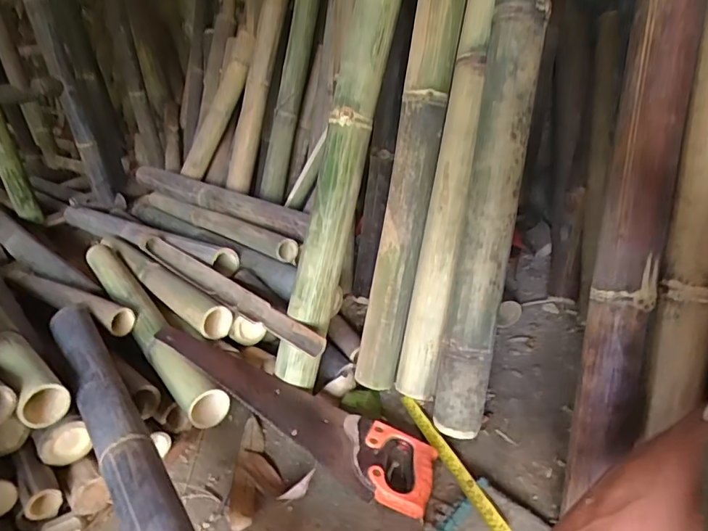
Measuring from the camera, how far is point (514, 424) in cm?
79.1

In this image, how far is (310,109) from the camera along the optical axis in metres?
1.54

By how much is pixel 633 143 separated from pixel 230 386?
0.63 m

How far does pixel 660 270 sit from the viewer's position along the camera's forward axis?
0.58 metres

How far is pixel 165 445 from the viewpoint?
2.615ft

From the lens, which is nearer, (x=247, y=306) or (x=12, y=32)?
(x=247, y=306)

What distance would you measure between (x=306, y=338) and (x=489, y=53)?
492 millimetres

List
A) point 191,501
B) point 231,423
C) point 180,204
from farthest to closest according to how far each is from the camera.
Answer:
point 180,204
point 231,423
point 191,501

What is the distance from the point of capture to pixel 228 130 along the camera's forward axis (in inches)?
65.00

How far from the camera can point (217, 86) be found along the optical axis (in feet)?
5.73

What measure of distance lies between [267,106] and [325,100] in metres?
0.21

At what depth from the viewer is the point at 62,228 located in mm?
1662

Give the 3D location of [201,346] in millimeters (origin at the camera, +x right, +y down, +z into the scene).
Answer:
(-258, 137, 860)

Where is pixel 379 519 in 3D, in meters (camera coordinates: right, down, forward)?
(0.033, 0.338, 0.678)

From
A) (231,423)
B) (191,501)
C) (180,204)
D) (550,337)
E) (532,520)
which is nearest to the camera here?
(532,520)

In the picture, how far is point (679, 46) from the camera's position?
21.35 inches

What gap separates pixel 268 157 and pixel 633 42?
1178mm

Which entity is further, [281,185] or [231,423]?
[281,185]

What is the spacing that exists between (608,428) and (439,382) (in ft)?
0.88

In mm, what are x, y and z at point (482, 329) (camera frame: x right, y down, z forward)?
(184, 92, 730)

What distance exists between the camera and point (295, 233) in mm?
1103

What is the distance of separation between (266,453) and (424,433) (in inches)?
9.78

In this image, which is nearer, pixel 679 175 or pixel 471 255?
pixel 679 175
